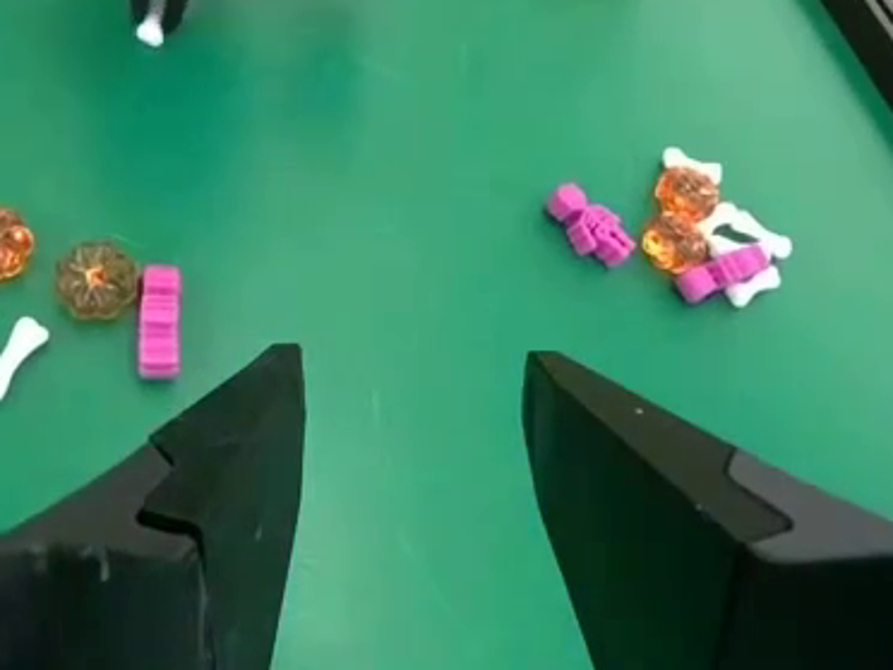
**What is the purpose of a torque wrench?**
A torque wrench is used to tighten a fastener to a specified torque.

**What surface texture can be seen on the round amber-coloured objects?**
They have ridged or faceted surfaces.

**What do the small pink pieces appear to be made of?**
They appear to be made of plastic.

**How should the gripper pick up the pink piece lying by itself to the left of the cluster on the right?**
It should close gently on opposite sides of the piece's middle, keeping clear of the nearby cluster.

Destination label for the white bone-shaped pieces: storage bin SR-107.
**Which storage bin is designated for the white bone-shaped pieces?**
The designated storage bin is SR-107.

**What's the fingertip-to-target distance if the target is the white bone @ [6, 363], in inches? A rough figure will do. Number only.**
6

